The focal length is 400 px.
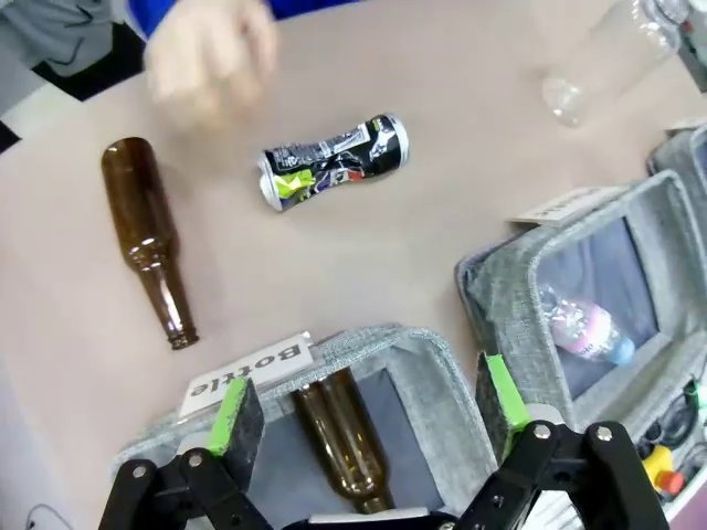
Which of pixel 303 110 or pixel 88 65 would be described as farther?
pixel 88 65

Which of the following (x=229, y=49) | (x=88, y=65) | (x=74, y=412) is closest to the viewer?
(x=229, y=49)

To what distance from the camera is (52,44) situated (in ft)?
2.12

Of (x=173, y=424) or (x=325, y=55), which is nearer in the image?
(x=173, y=424)

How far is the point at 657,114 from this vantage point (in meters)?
0.49

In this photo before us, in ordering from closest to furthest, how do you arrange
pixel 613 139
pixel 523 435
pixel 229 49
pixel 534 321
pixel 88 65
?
1. pixel 523 435
2. pixel 229 49
3. pixel 534 321
4. pixel 613 139
5. pixel 88 65

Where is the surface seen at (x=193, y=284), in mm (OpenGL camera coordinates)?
(-146, -12, -346)

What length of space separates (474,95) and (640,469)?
44.2cm

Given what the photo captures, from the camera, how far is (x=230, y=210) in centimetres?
36.2

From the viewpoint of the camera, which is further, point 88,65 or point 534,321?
point 88,65

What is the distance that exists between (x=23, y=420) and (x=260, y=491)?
265 millimetres

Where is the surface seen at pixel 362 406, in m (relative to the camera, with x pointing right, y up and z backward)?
(0.007, -0.108, -0.307)

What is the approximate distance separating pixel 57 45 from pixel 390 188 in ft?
3.01

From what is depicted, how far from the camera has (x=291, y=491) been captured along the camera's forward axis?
0.32 metres

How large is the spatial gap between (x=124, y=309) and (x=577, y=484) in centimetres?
37.0

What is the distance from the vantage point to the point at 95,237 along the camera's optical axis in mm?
336

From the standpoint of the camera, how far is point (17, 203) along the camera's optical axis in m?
0.33

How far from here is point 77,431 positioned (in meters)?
0.30

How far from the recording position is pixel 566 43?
47.5 centimetres

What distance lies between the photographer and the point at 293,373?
0.913 feet

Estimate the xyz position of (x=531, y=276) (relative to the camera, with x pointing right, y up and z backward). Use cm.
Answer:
(12.9, -0.4, -27.3)

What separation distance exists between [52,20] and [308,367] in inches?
37.38

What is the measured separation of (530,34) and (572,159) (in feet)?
0.66
